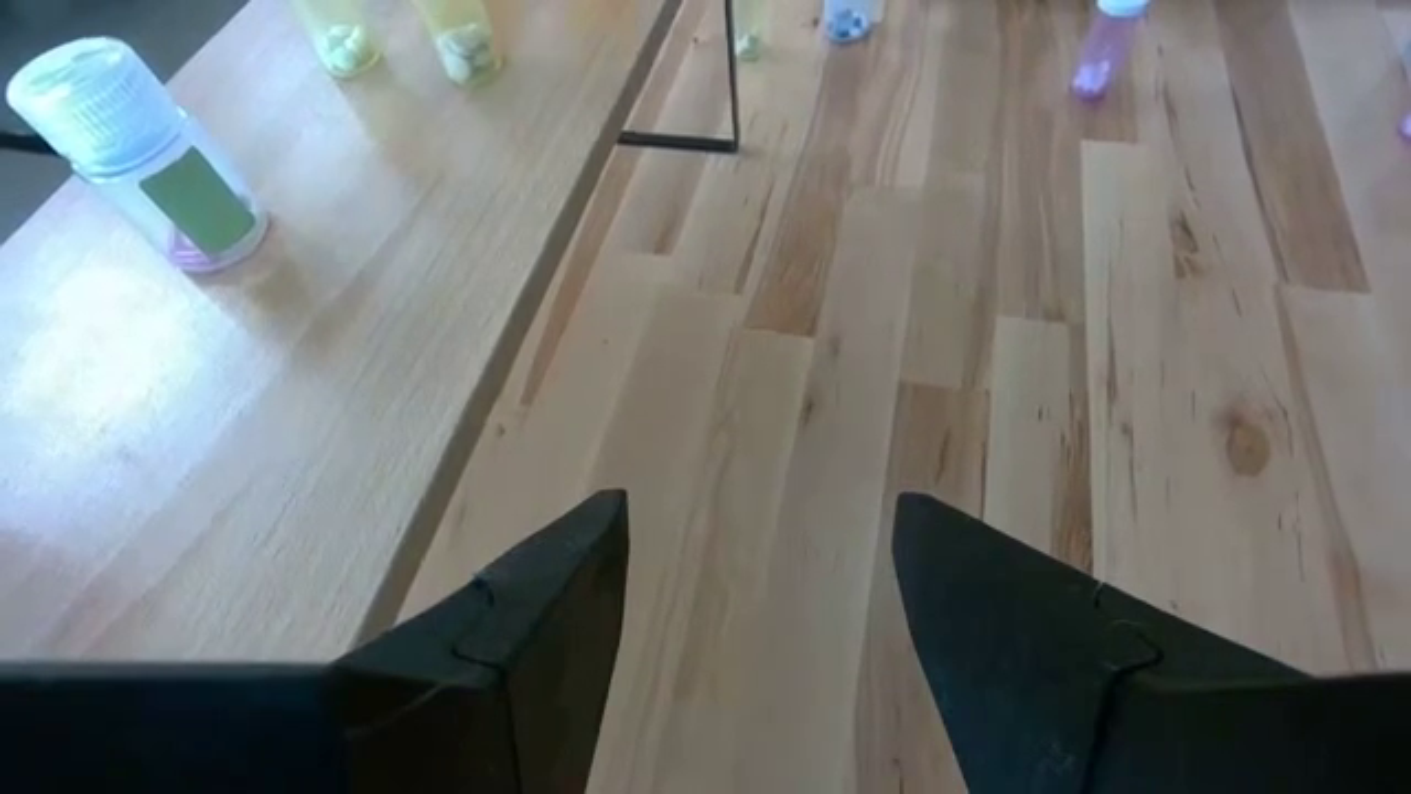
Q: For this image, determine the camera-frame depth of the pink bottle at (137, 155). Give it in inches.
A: 7.6in
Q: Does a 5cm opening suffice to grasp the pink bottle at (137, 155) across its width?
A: yes
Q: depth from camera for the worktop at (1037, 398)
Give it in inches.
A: 13.3in
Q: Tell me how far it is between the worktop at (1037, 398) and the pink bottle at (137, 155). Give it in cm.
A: 35.0cm
